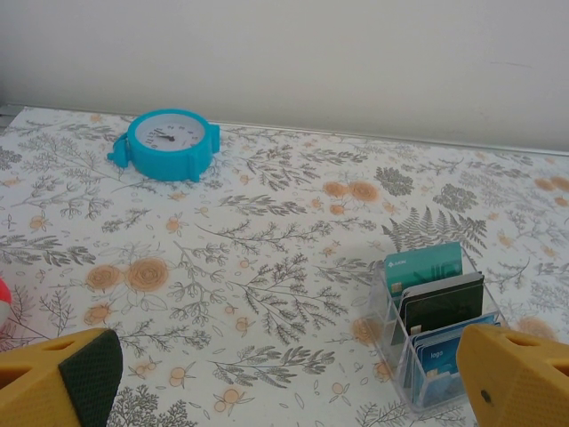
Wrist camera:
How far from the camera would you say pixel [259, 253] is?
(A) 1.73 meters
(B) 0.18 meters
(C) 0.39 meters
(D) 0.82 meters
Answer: C
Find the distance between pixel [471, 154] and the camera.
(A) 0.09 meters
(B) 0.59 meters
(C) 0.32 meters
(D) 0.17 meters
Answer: B
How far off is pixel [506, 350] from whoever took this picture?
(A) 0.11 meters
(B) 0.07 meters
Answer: B
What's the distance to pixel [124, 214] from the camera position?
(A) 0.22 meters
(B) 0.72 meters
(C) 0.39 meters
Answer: C
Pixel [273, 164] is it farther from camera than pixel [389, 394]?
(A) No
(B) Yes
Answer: B
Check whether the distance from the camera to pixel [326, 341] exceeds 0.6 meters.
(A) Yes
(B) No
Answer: B
